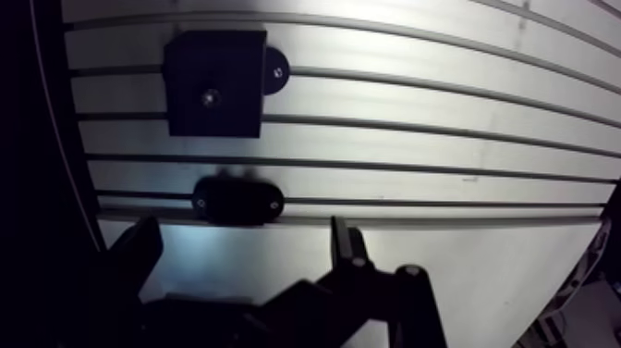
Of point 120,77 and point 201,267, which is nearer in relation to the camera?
point 120,77

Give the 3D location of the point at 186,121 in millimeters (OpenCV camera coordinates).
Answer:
(-95, -49, 264)

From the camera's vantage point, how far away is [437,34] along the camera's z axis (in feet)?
1.013

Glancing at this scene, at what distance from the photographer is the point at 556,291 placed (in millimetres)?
563

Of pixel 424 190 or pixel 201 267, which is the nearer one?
pixel 424 190

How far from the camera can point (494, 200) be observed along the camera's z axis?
0.428 meters

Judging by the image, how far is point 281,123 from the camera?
349 mm

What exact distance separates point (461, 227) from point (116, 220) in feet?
1.443

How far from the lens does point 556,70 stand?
330 millimetres

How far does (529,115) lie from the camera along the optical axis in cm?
35.8

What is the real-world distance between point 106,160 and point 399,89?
0.326m

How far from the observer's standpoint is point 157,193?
1.286ft

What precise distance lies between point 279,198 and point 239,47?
0.190 m

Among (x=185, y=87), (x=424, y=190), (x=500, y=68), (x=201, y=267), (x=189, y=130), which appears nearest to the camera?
(x=185, y=87)

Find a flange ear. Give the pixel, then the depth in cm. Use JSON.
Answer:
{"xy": [277, 67], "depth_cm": 30.6}

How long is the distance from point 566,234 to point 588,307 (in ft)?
7.495

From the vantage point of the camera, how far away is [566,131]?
37.3 cm

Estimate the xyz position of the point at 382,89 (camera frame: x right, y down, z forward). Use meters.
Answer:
(0.074, -0.092, 0.334)
